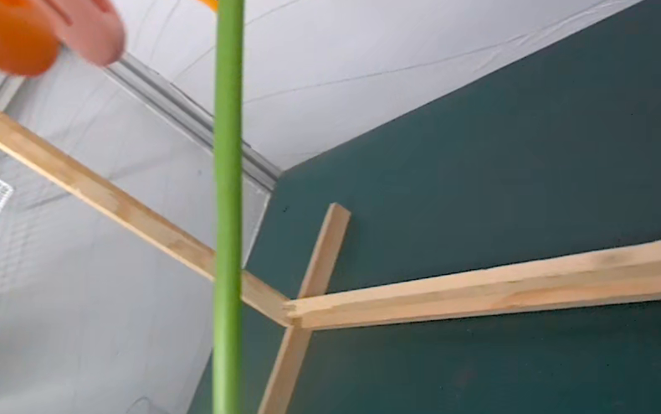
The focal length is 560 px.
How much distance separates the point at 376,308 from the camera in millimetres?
497

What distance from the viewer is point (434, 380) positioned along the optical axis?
444 mm

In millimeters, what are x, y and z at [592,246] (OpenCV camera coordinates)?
(167, 28, 420)

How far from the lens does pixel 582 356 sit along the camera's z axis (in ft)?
1.237

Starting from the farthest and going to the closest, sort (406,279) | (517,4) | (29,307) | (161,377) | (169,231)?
(161,377) > (29,307) > (517,4) > (406,279) > (169,231)

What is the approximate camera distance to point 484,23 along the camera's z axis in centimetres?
61.0

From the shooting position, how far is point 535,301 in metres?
0.405

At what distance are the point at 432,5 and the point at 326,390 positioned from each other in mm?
368

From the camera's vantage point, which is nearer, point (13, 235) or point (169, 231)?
point (169, 231)

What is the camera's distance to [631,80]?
1.599 ft

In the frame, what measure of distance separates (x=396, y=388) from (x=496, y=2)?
0.351 metres

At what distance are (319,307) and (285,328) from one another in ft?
0.367

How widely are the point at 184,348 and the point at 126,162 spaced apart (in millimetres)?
257

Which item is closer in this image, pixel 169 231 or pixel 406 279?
pixel 169 231

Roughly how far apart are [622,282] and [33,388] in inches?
24.23

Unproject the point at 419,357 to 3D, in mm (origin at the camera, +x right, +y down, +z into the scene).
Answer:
(66, 114, 468)

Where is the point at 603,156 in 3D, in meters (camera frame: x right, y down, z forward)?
(0.189, -0.031, 0.463)

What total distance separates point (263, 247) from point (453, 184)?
1.021 ft

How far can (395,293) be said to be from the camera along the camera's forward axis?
1.528 feet

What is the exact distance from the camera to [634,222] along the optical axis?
0.410m

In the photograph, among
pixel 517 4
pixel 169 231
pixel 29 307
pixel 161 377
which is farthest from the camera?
pixel 161 377

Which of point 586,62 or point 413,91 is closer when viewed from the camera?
point 586,62

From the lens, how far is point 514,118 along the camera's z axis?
0.559 m
